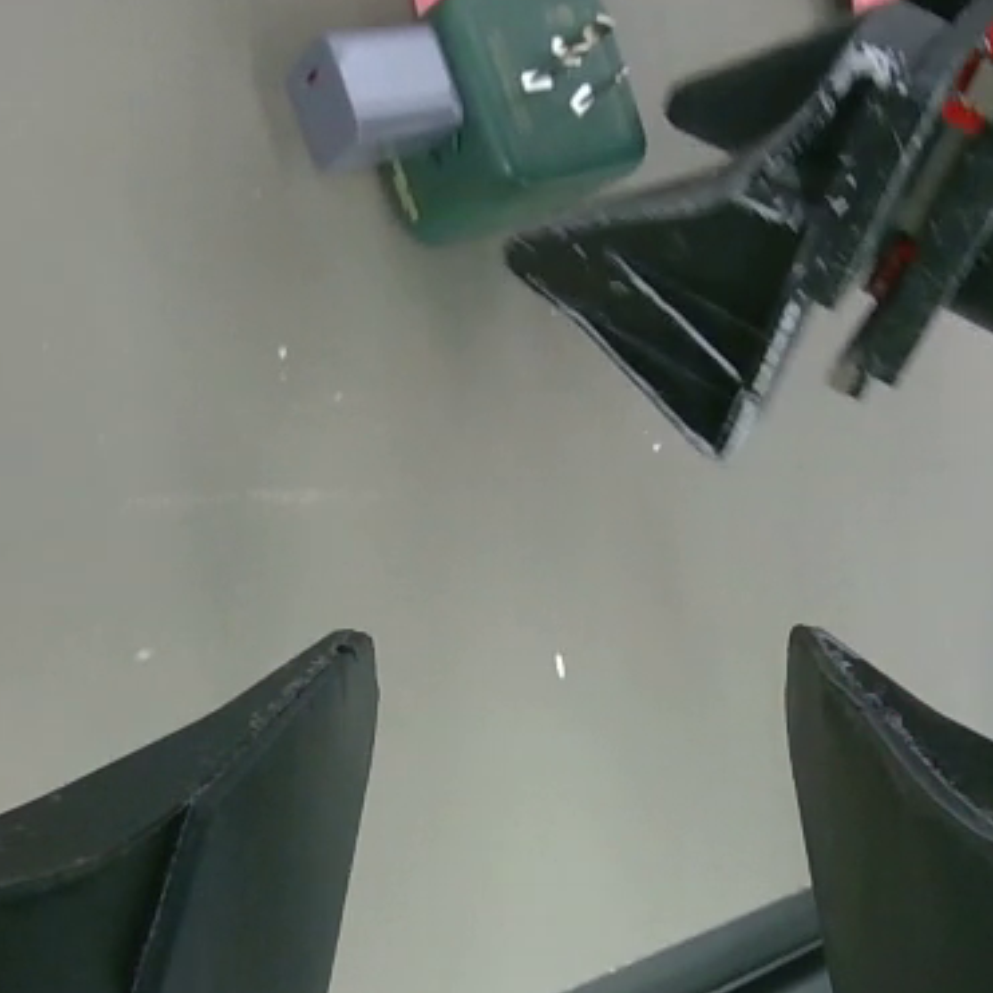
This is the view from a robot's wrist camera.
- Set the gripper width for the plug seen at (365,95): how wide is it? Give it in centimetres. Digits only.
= 4.1
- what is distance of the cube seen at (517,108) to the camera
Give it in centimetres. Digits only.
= 27.7
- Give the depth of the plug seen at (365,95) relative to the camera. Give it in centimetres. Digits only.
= 25.8
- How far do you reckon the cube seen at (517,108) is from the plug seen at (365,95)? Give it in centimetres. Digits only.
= 4.2
